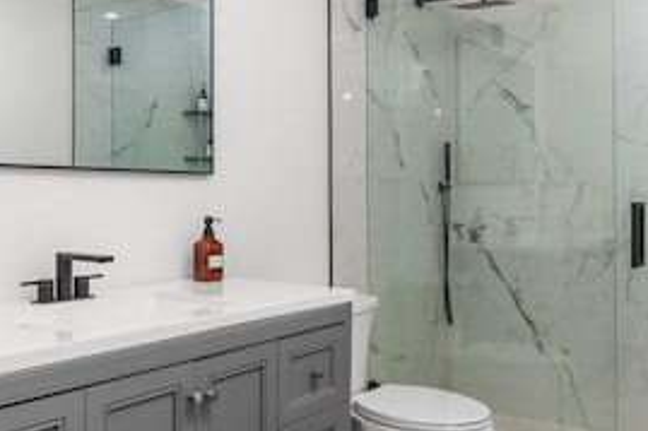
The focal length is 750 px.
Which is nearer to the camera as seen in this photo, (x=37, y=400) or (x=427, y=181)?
(x=37, y=400)

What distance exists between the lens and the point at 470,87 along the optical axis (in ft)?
10.7

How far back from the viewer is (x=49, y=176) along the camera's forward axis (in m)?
1.92

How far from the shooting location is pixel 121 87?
6.78 ft

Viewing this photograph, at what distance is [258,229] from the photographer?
258 cm

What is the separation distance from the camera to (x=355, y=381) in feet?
8.58

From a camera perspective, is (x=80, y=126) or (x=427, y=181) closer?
(x=80, y=126)

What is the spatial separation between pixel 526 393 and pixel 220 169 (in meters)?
1.73

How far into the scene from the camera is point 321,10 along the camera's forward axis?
9.41 feet

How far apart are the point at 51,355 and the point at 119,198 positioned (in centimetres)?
85

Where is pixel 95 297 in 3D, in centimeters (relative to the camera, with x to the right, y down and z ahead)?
(-59, 21, 193)

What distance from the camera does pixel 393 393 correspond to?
2.66 metres

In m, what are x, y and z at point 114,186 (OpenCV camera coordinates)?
(-0.59, -0.08, 2.08)

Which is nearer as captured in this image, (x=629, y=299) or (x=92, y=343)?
(x=92, y=343)

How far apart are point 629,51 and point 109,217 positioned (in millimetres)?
2127

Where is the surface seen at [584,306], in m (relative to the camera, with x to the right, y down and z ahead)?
(1.08, 0.38, 3.10)

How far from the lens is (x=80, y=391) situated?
1.35m

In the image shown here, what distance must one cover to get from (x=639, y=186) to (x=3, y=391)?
2.51 m

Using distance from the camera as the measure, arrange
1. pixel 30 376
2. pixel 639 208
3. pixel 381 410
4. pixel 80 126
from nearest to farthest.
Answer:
pixel 30 376, pixel 80 126, pixel 381 410, pixel 639 208

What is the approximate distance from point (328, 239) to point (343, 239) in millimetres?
99

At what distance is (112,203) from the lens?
81.7 inches

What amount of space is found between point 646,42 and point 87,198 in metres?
2.25

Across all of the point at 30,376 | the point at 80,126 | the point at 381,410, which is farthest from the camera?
the point at 381,410
